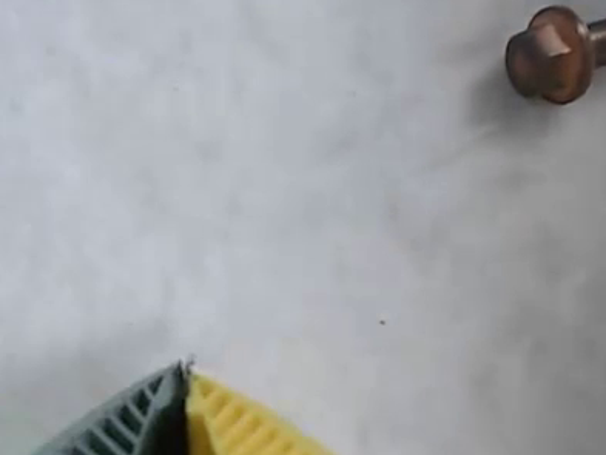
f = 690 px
In camera coordinates, the point at (307, 94) has a depth of 0.163 m.
In camera coordinates, the point at (151, 239) has a depth of 0.152 m.
In camera coordinates, the point at (67, 338) has a depth of 0.145 m.
In camera coordinates, the point at (304, 401) has a depth of 0.144 m.
In camera coordinates, the point at (298, 148) has a depth of 0.159 m.
In camera coordinates, the point at (463, 104) has a depth of 0.164 m.
Seen from the camera, the point at (323, 131) lies at a depth of 0.161 m.
From the point at (298, 148) to the point at (307, 94) it is 0.014 m.
